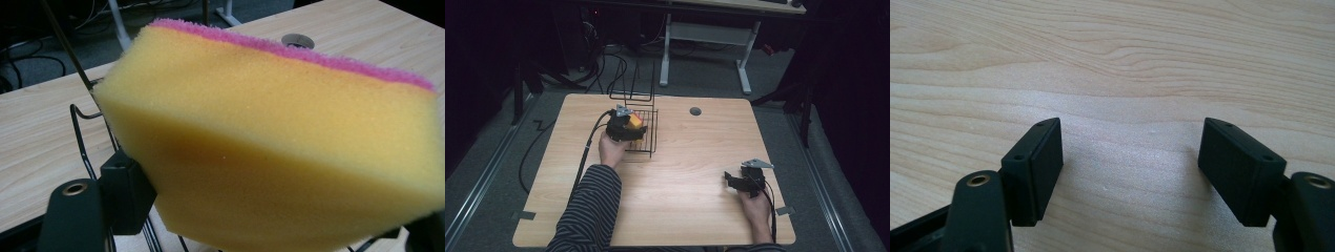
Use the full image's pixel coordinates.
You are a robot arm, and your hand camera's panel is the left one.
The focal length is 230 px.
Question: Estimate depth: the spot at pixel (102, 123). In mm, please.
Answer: 236 mm

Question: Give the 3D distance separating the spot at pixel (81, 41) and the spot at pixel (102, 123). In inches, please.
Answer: 59.3 in

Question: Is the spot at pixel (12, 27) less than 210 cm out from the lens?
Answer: Yes

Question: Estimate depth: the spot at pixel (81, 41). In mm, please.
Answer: 1421 mm

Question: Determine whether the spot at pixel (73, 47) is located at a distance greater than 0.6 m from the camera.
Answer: Yes

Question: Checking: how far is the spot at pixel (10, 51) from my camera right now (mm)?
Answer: 1325 mm

